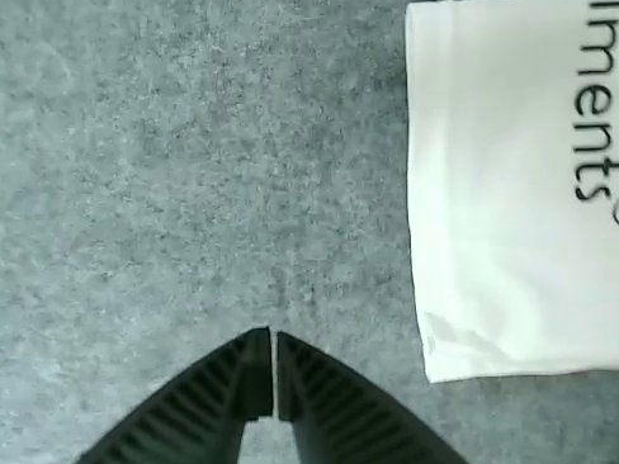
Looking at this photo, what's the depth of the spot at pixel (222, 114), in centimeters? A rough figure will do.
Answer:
Around 24 centimeters.
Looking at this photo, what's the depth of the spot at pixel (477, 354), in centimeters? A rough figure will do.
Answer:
Around 24 centimeters.
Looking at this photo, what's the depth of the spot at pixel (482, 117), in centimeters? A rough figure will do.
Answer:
Around 23 centimeters.
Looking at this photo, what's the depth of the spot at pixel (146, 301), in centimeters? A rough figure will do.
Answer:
Around 25 centimeters.
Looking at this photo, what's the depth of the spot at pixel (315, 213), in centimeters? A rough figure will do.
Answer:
Around 24 centimeters.
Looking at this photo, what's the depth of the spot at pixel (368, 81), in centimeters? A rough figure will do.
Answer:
Around 23 centimeters.
